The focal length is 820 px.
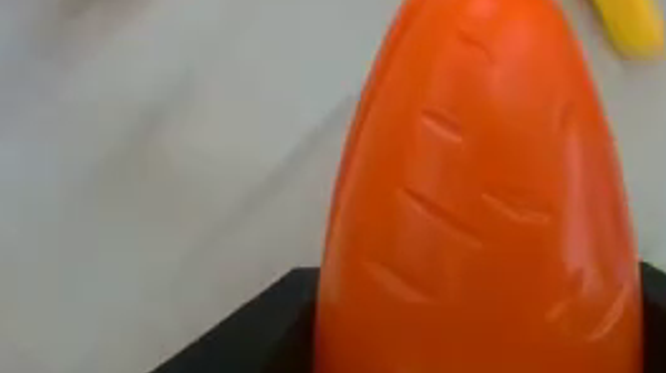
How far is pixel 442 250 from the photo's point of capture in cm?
8.3

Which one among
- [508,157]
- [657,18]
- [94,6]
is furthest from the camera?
[657,18]

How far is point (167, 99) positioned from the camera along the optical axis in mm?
172

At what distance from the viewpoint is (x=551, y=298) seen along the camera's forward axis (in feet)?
0.27

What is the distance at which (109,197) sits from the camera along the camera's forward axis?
0.553 feet

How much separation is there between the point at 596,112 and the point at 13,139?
0.390ft

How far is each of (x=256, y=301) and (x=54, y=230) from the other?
0.08 m

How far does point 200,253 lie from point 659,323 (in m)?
0.11

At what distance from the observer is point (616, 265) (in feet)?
0.28

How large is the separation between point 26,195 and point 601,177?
11.9 cm

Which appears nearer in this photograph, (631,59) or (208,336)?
(208,336)

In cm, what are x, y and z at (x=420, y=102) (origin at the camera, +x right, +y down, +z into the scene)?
(0.9, -0.9, 8.5)

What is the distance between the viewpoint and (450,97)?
8.4 cm

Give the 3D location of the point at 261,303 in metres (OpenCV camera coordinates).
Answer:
(-0.008, 0.013, 0.095)

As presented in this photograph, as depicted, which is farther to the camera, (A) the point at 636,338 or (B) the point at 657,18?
(B) the point at 657,18

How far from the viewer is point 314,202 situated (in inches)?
7.06

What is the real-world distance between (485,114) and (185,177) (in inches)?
3.98

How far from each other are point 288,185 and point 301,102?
0.02m

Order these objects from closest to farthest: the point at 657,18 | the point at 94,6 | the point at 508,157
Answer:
the point at 508,157 < the point at 94,6 < the point at 657,18

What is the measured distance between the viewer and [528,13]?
8.6 cm

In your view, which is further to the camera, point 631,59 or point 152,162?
point 631,59

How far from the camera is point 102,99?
0.553 ft

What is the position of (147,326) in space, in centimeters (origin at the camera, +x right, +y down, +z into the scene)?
(-3.7, 2.8, 17.0)
